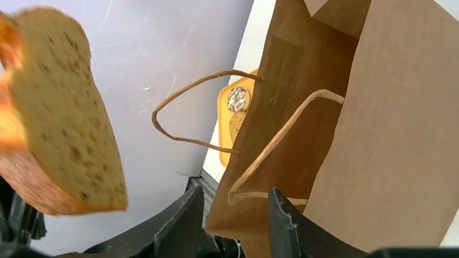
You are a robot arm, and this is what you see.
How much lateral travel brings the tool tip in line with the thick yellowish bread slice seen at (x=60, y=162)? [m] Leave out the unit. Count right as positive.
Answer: -0.067
